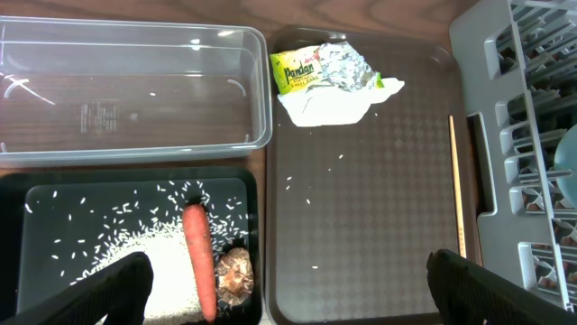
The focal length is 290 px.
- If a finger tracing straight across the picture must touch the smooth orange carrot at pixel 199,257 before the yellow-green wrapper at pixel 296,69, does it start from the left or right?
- left
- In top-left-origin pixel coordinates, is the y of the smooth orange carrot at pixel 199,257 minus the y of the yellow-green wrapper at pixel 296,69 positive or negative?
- positive
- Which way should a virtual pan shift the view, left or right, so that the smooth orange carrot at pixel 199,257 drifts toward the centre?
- left
